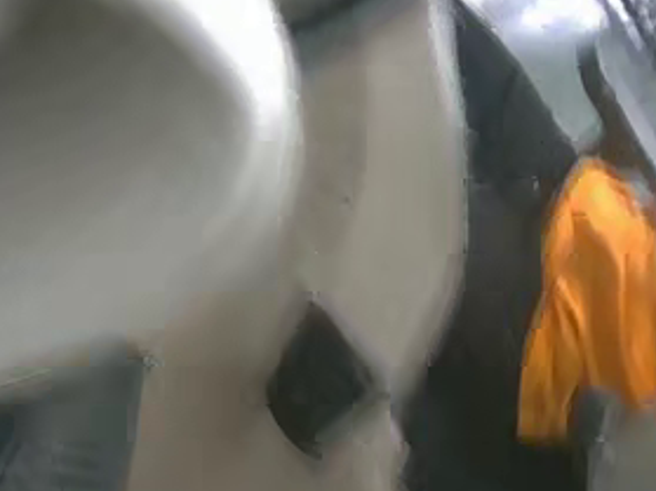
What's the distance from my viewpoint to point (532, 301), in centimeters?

96.7 centimeters

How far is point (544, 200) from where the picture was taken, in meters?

0.994 meters

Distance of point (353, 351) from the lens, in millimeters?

165 millimeters

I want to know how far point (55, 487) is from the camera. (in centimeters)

7.5 centimeters

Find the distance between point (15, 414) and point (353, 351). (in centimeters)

9.6 centimeters

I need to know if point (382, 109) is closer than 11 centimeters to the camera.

nope

